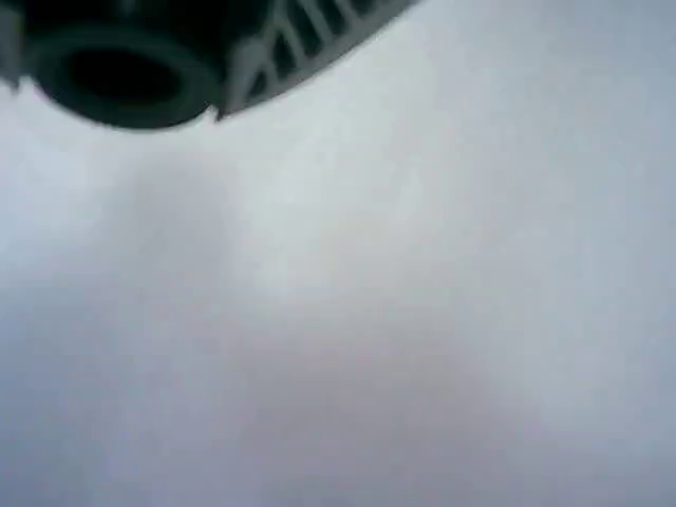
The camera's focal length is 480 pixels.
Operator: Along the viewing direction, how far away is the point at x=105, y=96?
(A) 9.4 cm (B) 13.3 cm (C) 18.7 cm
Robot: (A) 9.4 cm
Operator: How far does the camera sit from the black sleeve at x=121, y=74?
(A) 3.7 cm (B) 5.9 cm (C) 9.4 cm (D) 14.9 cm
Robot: (C) 9.4 cm
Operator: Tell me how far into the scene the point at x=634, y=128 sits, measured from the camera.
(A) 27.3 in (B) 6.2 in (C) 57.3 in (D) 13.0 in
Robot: (B) 6.2 in
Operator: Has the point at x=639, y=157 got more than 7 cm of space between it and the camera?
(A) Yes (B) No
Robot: (A) Yes
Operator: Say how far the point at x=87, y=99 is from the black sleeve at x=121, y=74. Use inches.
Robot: 0.3 in
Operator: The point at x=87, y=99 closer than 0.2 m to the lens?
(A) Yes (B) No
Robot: (A) Yes
